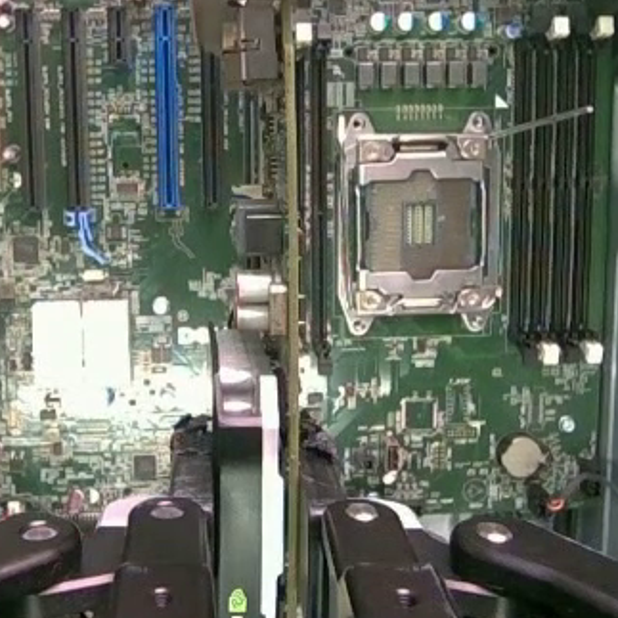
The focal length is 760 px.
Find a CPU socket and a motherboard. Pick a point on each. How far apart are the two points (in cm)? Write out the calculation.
CPU socket: pixel (418, 199), depth ≈ 34.9 cm
Motherboard: pixel (111, 180), depth ≈ 34.7 cm
Offset in the image plane ≈ 14.2 cm
Depth offset = 34.9 - 34.7 = 0.2 cm
Distance = √(offset in the image plane² + depth offset²) = √(14.2² + 0.2²) = 14.2 cm
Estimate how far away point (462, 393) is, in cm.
36.1
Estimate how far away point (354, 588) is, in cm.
8.5
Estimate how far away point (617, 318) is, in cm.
35.1
